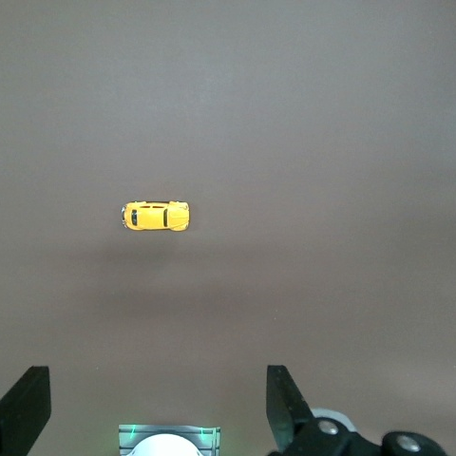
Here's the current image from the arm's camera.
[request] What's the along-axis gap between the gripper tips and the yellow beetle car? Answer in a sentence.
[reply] Projected onto the approach axis, the distance from the fingertips to the yellow beetle car comes to 0.426 m.
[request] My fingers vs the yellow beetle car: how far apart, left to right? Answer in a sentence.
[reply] The lateral move that lines the hand up with the yellow beetle car is 0.053 m left.
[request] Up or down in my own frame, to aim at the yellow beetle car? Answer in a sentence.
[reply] Judging by the wrist camera, the tool tip reaches alignment with the yellow beetle car by moving up.
